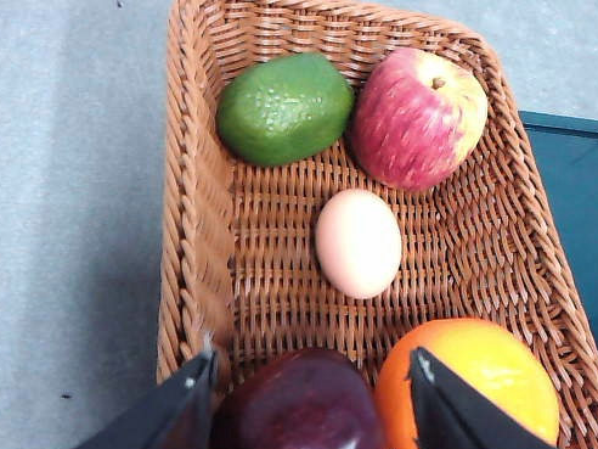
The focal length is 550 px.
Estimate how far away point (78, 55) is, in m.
0.335
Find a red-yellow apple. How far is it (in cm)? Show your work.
Position in the image: (419, 118)
Edges: (386, 184), (448, 60)
Span in pixels = √((448 − 386)² + (184 − 60)²) = 139 px
Physical span ≈ 7.6 cm
Depth = focal length × physical span ÷ span in pixels = 550 × 7.6 ÷ 139 = 30.1 cm
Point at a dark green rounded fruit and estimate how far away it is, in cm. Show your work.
Position in the image: (285, 108)
Edges: (219, 130), (350, 89)
Span in pixels = √((350 − 219)² + (130 − 89)²) = 137 px
Physical span ≈ 7.5 cm
Depth = focal length × physical span ÷ span in pixels = 550 × 7.5 ÷ 137 = 30.1 cm
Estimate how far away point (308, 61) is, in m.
0.291
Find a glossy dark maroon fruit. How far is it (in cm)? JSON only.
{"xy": [298, 447], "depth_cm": 19.6}
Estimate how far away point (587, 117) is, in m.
0.446
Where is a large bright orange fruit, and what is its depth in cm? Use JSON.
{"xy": [477, 348], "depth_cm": 23.5}
